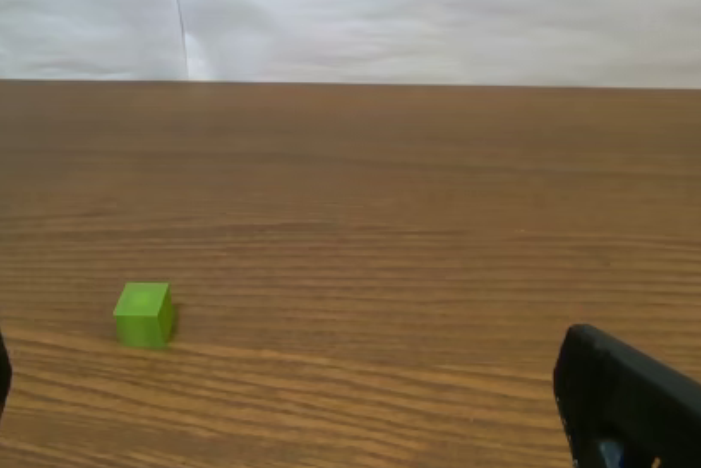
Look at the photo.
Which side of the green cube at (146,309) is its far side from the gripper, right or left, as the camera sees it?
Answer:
Left
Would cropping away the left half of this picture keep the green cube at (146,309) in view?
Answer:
No
